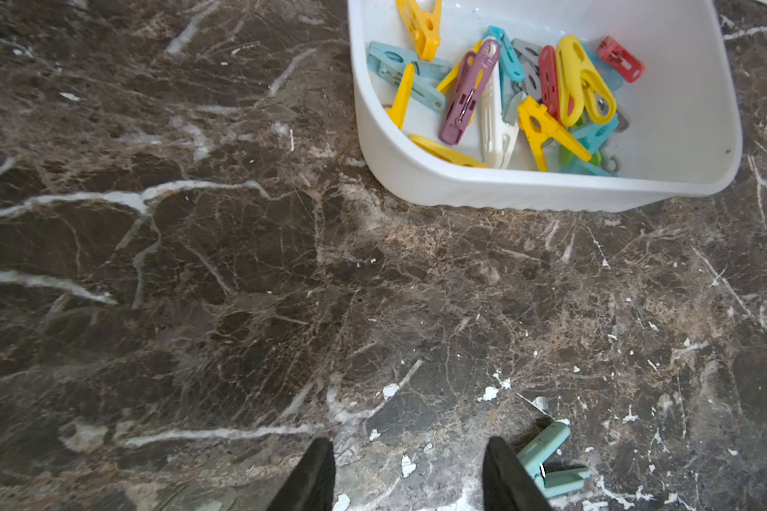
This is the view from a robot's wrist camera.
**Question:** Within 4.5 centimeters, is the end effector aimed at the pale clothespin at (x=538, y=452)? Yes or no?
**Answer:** no

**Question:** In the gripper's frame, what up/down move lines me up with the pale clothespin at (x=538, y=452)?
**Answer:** 8.2 centimeters down

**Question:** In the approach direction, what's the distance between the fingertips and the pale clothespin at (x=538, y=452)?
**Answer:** 6.1 centimeters

